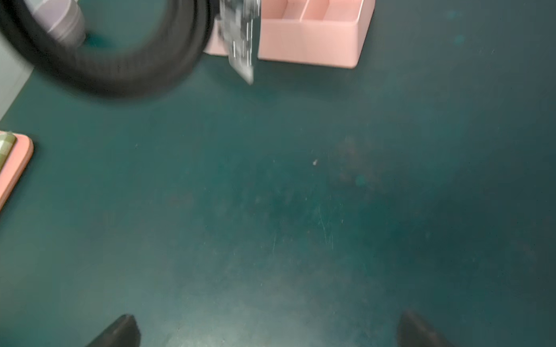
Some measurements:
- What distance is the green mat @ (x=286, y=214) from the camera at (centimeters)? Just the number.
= 33.0
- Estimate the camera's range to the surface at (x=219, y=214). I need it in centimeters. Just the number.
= 34.9
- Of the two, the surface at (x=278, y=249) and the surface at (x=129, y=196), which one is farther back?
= surface at (x=129, y=196)
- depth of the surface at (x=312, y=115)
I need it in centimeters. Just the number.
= 37.8
